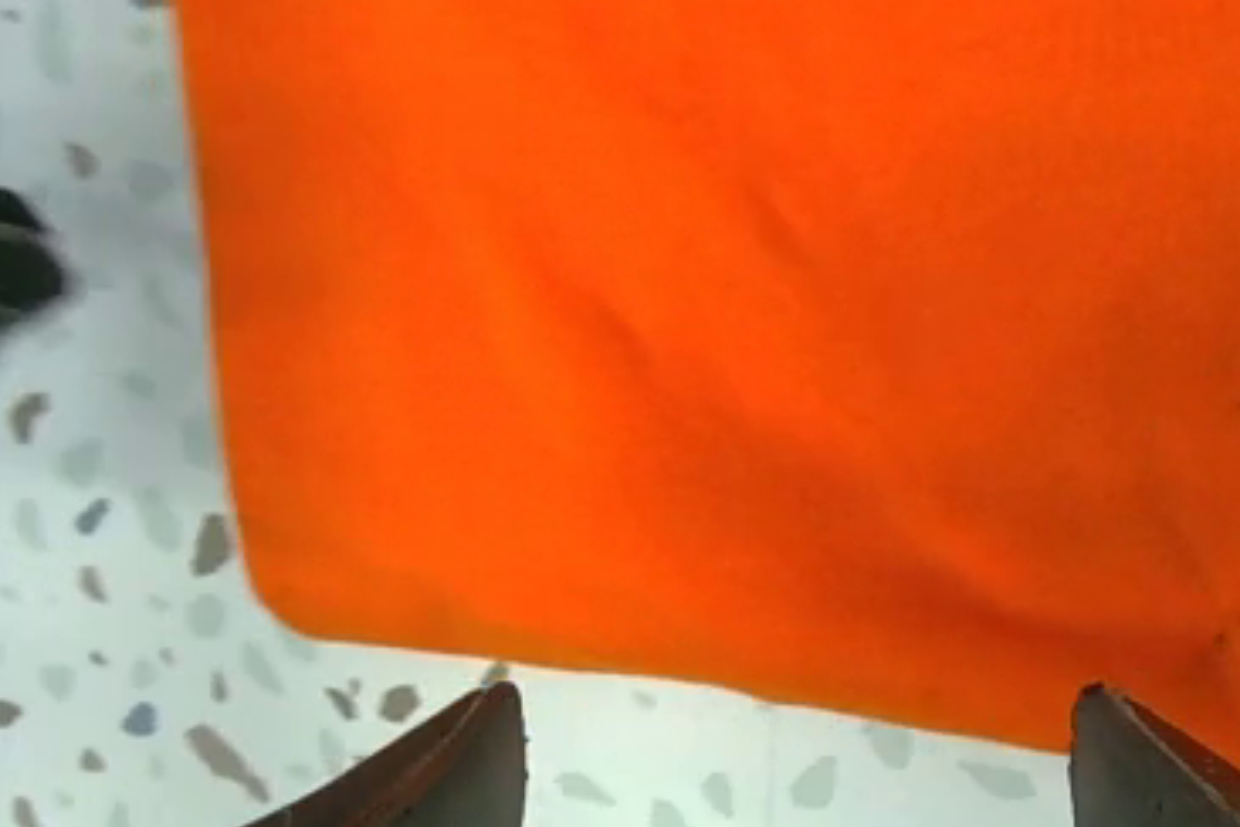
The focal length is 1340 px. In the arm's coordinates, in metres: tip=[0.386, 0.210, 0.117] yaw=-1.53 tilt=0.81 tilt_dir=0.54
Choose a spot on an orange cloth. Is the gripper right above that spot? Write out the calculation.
Orange cloth: pixel (767, 147)
Spot straight below the gripper: (1033, 578)
Gap right in the picture ≈ -0.045 m
Gap up in the picture ≈ 0.072 m
Picture right, in the arm's axes = (cos(yaw), sin(yaw)) = (cos(-1.53), sin(-1.53)) = (0.041, -0.999)
Picture up, in the arm's axes = (-sin(yaw), cos(yaw)) = (0.999, 0.041)
Move = gap right * picture right + gap up * picture up = -0.045 * (0.041, -0.999) + 0.072 * (0.999, 0.041) = (0.070, 0.048) m
New position = tip + move = (0.386, 0.210) + (0.070, 0.048) = (0.456, 0.258) m
Length of the move = sqrt(0.070^2 + 0.048^2) = 0.085 m
Lined up (within 0.02 m)? 0.085 >= 0.02, so no
